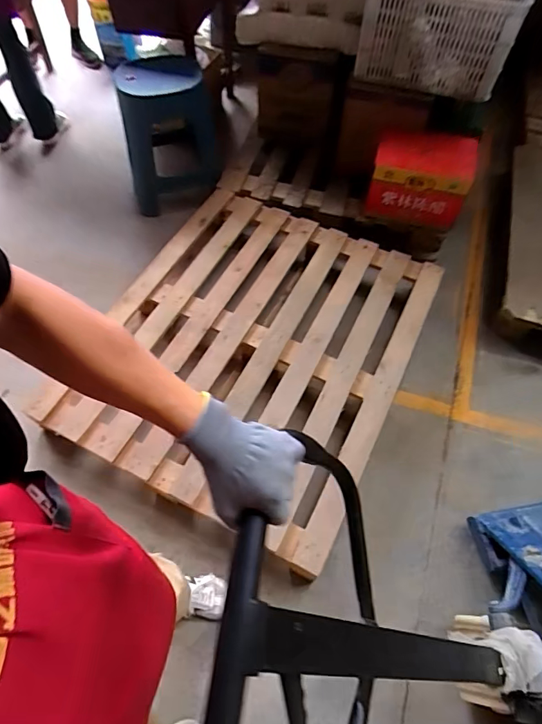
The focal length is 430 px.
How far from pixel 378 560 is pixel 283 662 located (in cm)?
99.5

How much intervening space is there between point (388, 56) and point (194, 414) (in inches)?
67.77

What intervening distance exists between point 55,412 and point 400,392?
116.0 cm

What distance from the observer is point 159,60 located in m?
1.893

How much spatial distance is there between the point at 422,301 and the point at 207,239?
881 mm

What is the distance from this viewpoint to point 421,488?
4.160 feet

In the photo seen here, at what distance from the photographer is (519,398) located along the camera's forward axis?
1627mm

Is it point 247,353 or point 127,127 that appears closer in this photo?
point 247,353

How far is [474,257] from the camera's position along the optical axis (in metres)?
1.909

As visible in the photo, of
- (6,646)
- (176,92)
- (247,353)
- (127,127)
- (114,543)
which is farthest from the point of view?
(127,127)

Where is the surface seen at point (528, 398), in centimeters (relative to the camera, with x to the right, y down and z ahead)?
(95.9, 13.7, 161.4)

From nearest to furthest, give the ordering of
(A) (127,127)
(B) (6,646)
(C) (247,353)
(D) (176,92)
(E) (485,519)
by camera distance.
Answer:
1. (B) (6,646)
2. (E) (485,519)
3. (C) (247,353)
4. (D) (176,92)
5. (A) (127,127)

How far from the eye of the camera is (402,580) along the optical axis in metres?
1.219

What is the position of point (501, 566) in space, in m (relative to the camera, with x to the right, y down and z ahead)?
(0.634, 0.564, 1.180)

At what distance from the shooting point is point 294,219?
1.779 metres

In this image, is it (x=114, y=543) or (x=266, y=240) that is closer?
(x=114, y=543)

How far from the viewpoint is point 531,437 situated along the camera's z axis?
140.8 centimetres

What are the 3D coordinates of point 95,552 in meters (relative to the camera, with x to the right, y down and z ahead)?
(-0.198, 0.215, 0.471)

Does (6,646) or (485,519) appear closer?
(6,646)

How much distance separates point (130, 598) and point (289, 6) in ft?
6.738

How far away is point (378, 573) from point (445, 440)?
0.489 metres

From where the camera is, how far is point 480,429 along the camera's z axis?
1450mm

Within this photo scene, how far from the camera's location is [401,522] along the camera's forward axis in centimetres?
127.1
